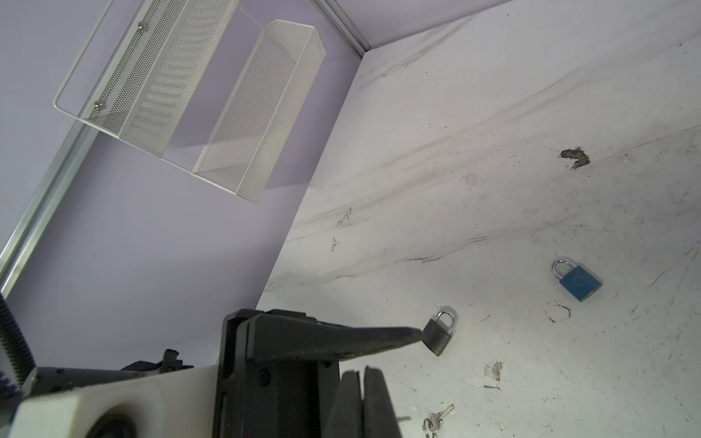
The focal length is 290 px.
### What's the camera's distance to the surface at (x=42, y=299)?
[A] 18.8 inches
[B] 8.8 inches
[A]

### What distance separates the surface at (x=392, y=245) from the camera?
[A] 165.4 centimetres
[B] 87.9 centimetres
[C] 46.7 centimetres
[C]

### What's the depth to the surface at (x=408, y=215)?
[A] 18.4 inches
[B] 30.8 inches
[A]

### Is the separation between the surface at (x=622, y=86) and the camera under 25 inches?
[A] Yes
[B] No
[A]

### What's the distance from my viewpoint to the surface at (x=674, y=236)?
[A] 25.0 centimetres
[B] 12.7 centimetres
[A]

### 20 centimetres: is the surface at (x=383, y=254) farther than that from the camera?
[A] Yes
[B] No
[A]

